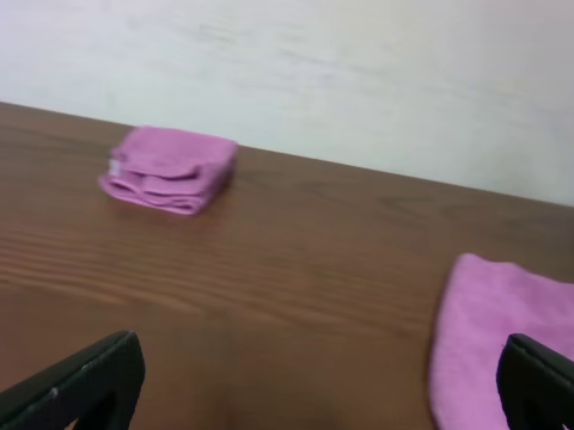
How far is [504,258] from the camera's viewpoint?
1.551 ft

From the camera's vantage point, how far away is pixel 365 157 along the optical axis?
0.641 metres

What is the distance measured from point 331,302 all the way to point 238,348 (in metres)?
0.099

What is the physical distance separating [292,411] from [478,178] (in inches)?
21.42

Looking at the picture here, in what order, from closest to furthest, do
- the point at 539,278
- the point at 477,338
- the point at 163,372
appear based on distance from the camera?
the point at 163,372 < the point at 477,338 < the point at 539,278

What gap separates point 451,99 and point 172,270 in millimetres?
487

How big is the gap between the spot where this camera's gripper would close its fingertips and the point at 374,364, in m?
0.236

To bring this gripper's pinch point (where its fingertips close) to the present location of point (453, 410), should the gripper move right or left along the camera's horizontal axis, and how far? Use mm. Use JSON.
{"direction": "right", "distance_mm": 115}

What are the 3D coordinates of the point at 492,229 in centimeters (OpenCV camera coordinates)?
(29.3, 2.1, 53.0)

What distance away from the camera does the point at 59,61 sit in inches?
23.27

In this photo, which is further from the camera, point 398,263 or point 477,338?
point 398,263

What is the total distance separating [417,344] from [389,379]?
0.166 ft

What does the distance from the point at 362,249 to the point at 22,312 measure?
1.034ft

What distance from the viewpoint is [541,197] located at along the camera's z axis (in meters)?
0.660

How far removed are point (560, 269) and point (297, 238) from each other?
0.348m

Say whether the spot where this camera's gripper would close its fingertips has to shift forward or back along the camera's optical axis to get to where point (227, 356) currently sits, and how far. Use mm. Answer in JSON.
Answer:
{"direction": "forward", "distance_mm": 197}

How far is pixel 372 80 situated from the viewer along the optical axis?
1.922ft

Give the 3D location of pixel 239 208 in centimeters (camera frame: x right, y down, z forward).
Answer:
(-5.5, -0.8, 46.6)

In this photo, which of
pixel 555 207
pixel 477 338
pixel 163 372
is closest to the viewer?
pixel 163 372

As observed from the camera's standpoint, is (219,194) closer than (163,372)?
No

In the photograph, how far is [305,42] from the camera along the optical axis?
0.567 m

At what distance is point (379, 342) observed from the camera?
1.065ft

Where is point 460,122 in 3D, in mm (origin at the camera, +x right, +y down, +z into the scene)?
(282, -150, 607)

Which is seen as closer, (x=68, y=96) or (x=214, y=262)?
(x=214, y=262)

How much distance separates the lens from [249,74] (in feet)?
1.939

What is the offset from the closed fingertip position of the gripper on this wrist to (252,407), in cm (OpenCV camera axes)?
(-2.9, 9.5, 16.5)

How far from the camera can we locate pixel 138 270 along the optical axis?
35.2 centimetres
